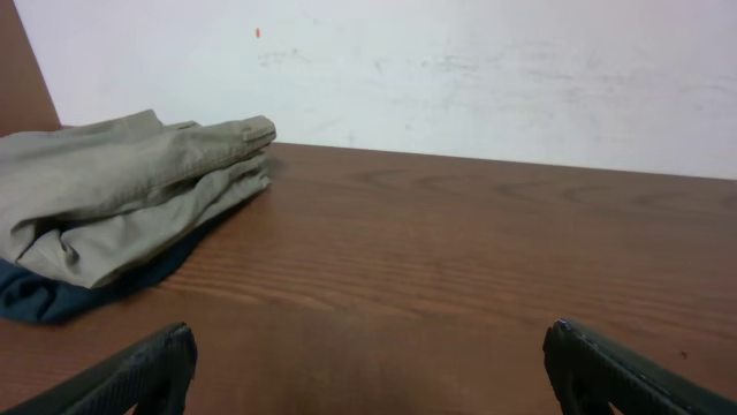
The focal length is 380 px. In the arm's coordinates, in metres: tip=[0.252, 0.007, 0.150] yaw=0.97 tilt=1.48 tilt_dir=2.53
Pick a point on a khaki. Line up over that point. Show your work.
Khaki: pixel (127, 189)
Going straight down, the gripper lands: below the image
Offset right in the image: about -0.201 m
Offset up in the image: about 0.212 m
Image right, in the arm's axes = (cos(yaw), sin(yaw)) = (cos(0.97), sin(0.97)) = (0.565, 0.825)
Image up, in the arm's axes = (-sin(yaw), cos(yaw)) = (-0.825, 0.565)
Move = offset right * image right + offset up * image up = -0.201 * (0.565, 0.825) + 0.212 * (-0.825, 0.565) = (-0.288, -0.046) m
Goal = tip + move = (0.252, 0.007) + (-0.288, -0.046) = (-0.036, -0.039) m
Distance to move = sqrt((-0.288)^2 + (-0.046)^2) = 0.292 m
Lined up before the move (within 0.02 m)? 0.292 >= 0.02, so no
